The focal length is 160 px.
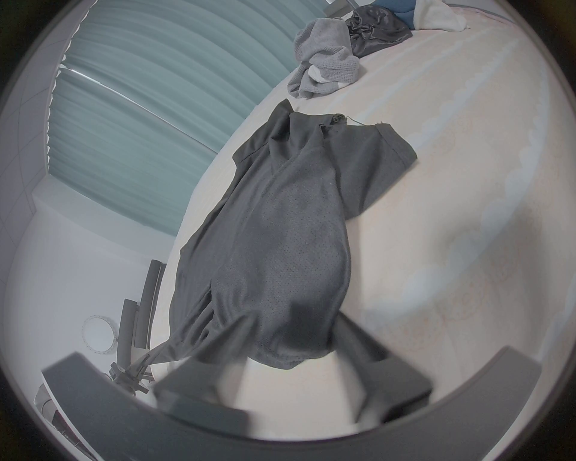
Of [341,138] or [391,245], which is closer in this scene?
[391,245]

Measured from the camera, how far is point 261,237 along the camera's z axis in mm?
153

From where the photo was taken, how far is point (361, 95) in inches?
5.77

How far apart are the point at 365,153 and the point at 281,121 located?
17.3 centimetres

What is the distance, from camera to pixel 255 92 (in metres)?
1.002

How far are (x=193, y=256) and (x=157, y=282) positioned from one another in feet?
6.945

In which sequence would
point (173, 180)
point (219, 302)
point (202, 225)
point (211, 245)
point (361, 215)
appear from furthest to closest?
point (173, 180), point (202, 225), point (211, 245), point (219, 302), point (361, 215)

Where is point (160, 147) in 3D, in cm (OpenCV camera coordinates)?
(-125.1, -81.6, 113.9)

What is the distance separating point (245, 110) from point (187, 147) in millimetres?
652

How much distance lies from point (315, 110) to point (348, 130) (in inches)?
5.30

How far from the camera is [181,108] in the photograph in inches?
37.32

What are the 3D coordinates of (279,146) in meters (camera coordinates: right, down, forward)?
(-0.011, -0.113, 0.191)

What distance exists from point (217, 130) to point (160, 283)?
2012 millimetres

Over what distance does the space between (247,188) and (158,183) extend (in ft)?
6.231

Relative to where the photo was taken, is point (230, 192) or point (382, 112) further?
point (230, 192)

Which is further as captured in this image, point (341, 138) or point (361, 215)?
point (341, 138)

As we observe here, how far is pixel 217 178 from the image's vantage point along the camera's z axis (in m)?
0.518

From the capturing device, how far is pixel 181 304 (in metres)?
0.293

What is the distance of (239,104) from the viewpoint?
106.0cm

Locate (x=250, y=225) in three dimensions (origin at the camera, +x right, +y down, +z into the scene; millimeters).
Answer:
(-40, -6, 166)

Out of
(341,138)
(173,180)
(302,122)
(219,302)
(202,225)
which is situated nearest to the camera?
(341,138)

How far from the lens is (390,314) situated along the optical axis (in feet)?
0.211

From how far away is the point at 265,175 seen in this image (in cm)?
21.8
